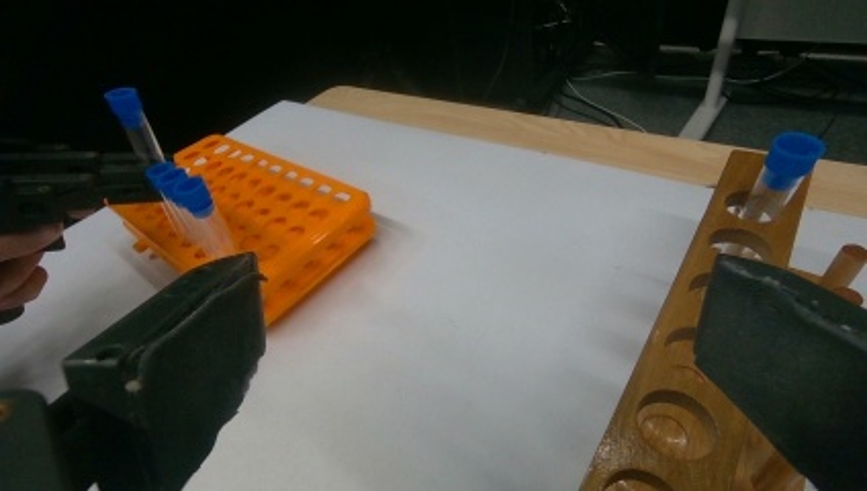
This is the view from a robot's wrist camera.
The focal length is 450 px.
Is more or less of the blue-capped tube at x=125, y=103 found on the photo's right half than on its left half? Less.
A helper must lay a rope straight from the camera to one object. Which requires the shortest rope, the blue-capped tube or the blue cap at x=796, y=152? The blue cap.
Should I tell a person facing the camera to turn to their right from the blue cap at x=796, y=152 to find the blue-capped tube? Yes.
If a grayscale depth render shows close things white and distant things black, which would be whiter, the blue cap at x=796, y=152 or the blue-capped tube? The blue cap.
